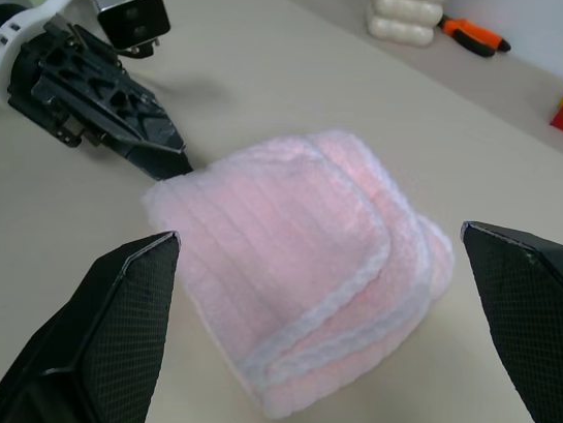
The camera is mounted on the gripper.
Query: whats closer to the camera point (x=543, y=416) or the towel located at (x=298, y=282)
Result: point (x=543, y=416)
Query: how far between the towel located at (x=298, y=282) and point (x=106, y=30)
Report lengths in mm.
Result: 175 mm
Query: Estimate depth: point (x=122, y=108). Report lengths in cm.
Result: 21.0 cm
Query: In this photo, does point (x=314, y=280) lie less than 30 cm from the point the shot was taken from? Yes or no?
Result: yes
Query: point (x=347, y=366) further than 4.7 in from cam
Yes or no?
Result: yes
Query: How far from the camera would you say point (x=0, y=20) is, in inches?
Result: 8.6 in
